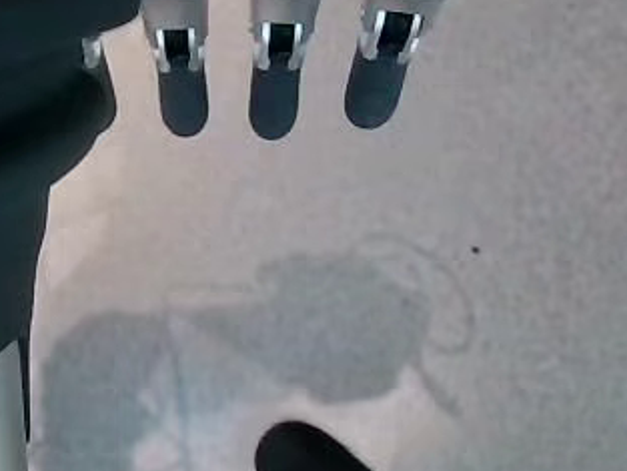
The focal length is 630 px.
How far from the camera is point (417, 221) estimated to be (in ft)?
1.76

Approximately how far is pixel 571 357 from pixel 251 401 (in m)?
0.24

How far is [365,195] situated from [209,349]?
185mm

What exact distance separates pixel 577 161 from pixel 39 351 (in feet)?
1.56

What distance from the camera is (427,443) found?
0.49 meters

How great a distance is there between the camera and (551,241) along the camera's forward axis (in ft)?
1.72

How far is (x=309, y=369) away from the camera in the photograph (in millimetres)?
513

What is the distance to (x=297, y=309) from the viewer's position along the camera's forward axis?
525 mm

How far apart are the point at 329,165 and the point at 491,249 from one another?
0.479 ft

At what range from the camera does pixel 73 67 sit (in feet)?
0.24

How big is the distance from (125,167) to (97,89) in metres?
0.51

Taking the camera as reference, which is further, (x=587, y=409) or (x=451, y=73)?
(x=451, y=73)

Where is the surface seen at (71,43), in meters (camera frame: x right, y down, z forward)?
(-0.027, -0.021, 0.067)

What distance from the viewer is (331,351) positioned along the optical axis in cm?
51.5

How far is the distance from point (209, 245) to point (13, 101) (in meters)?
0.48

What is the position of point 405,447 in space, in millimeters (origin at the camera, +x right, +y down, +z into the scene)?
(68, 162, 494)

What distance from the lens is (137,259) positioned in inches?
21.45

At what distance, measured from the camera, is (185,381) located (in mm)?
520

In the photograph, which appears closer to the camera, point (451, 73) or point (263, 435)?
point (263, 435)

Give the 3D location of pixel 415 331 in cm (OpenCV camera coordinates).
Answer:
(7.8, 7.6, 51.5)
